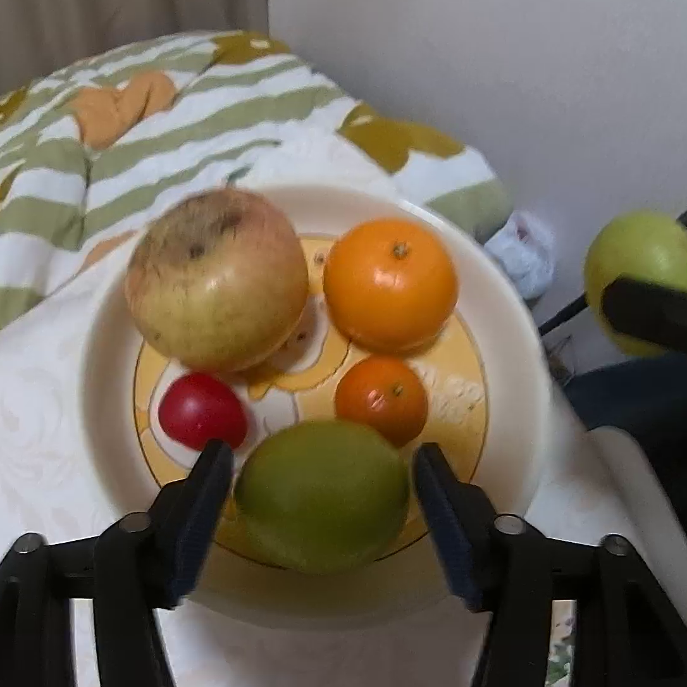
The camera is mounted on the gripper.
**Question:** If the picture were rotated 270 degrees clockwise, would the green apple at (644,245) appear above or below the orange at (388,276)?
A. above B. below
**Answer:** A.

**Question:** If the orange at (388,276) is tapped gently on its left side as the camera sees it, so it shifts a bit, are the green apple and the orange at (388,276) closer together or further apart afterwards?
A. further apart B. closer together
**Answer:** B.

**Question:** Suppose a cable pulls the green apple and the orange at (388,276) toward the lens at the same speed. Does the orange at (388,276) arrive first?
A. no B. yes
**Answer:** A.

